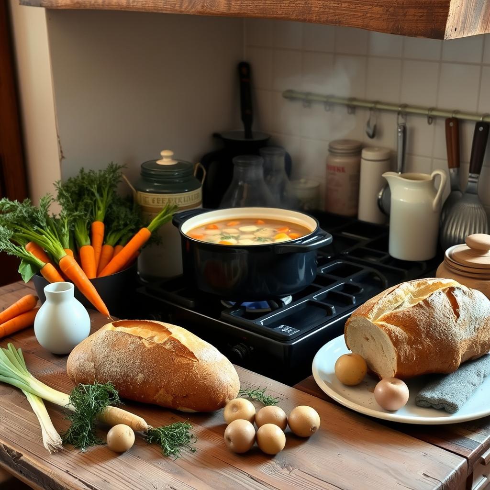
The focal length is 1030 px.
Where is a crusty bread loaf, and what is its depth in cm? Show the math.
Location: (156, 365)
Edge pixels: (75, 348), (239, 384)
Span in pixels = √((239 - 75)² + (384 - 348)²) = 168 px
Physical span ≈ 25.5 cm
Depth = focal length · physical span / span in pixels = 1030 · 25.5 / 168 = 156.3 cm
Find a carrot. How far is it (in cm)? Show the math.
Location: (138, 241)
Edge pixels: (99, 277), (176, 206)
Span in pixels = √((176 - 99)² + (277 - 206)²) = 105 px
Physical span ≈ 19.4 cm
Depth = focal length · physical span / span in pixels = 1030 · 19.4 / 105 = 190.3 cm
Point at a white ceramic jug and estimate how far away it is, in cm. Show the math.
Location: (415, 214)
Edge pixels: (412, 259), (417, 174)
Span in pixels = √((417 - 412)² + (259 - 174)²) = 85 px
Physical span ≈ 16.6 cm
Depth = focal length · physical span / span in pixels = 1030 · 16.6 / 85 = 201.2 cm
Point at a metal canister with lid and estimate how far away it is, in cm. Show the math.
Location: (155, 199)
Edge pixels: (159, 276), (170, 150)
Span in pixels = √((170 - 159)² + (276 - 150)²) = 126 px
Physical span ≈ 25.0 cm
Depth = focal length · physical span / span in pixels = 1030 · 25.0 / 126 = 204.4 cm
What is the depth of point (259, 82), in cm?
234.6
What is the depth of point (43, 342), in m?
1.724
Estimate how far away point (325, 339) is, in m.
1.727
